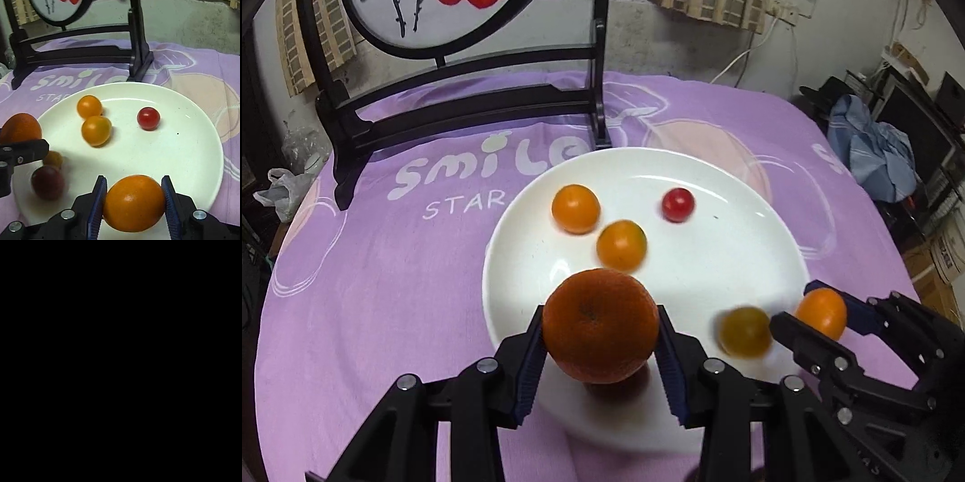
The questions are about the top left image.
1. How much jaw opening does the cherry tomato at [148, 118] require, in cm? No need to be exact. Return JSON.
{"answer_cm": 3}
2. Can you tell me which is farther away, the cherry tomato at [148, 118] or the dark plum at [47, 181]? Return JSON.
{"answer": "cherry tomato"}
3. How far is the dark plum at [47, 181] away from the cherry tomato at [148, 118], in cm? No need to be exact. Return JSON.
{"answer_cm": 15}
